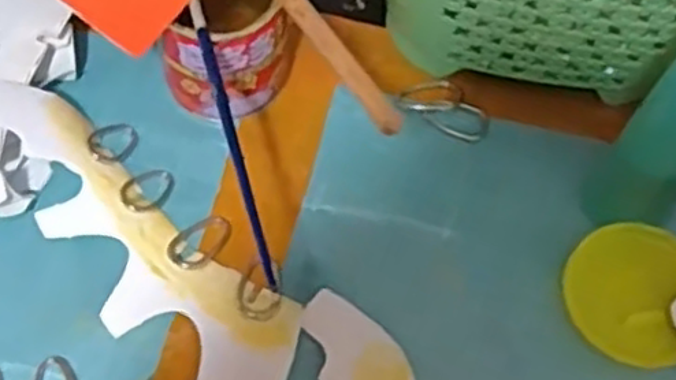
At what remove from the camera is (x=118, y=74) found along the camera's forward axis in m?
0.458

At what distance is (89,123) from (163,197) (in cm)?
5.4

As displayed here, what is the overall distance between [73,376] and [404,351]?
0.491 feet

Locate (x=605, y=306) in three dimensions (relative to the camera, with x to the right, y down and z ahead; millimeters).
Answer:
(119, 53, 397)

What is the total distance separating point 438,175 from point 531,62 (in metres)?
0.069

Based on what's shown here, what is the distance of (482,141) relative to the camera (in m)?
0.442

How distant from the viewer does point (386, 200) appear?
0.424 m

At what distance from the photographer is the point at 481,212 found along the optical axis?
421mm

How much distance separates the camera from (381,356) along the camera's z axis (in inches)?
14.91

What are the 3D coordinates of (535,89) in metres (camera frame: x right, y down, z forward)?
(0.100, -0.051, 0.454)

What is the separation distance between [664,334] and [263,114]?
0.215 metres

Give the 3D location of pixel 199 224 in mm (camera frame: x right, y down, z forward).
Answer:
(-68, 17, 413)

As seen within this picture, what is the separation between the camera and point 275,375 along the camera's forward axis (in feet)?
1.221

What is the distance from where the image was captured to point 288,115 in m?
0.444

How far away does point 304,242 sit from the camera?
0.410 metres

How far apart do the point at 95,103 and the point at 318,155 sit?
12.0cm

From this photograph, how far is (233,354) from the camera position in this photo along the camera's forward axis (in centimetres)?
37.6
